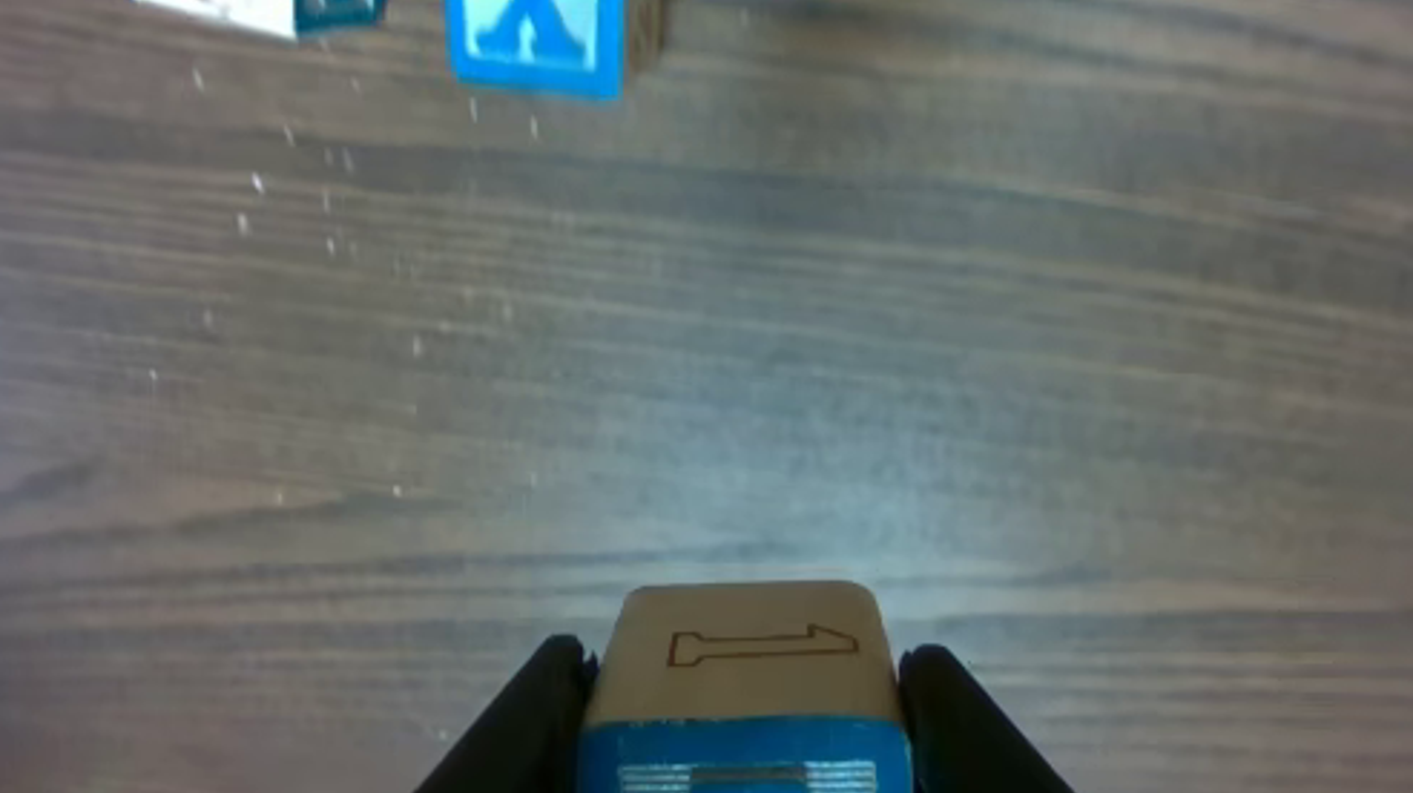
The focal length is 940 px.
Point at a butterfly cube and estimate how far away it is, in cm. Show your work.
Position in the image: (742, 736)
Edges: (584, 726), (903, 726)
Size in the image = 903 - 584 = 319 px
Real size: about 2.6 cm
Depth = focal length * real size / size in the image = 940 * 2.6 / 319 = 7.7 cm
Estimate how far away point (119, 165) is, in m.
0.203
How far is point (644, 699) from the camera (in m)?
0.077
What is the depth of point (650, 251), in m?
0.200
